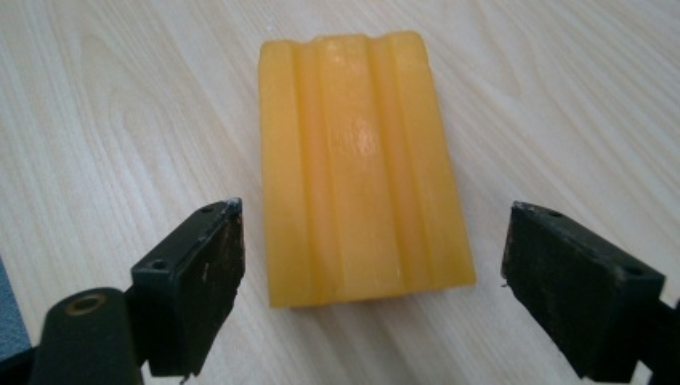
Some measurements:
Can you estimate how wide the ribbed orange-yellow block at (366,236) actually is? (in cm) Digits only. 6.9
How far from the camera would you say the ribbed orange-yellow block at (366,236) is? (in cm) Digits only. 12.2
